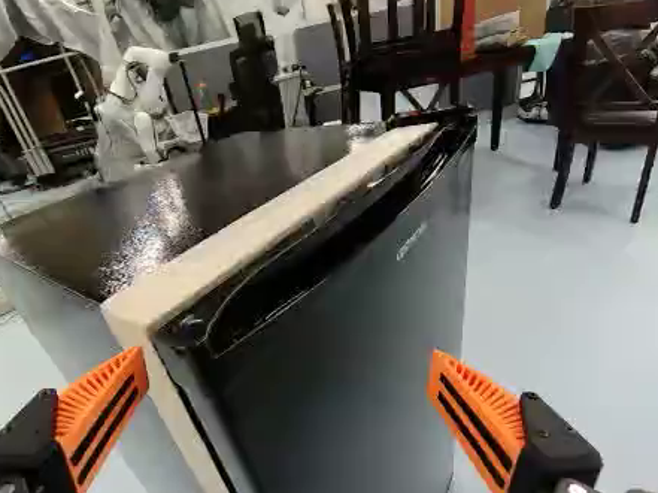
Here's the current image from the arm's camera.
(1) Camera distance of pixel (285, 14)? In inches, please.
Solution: It's about 73.3 inches away.
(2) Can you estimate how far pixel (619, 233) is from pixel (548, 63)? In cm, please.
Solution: approx 105.0 centimetres
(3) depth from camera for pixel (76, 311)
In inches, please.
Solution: Depth: 8.7 inches.
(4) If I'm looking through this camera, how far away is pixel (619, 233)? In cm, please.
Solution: Estimated at 171.8 centimetres.
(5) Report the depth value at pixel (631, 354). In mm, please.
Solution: Estimated at 1098 millimetres.
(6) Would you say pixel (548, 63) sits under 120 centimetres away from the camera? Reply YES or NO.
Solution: NO
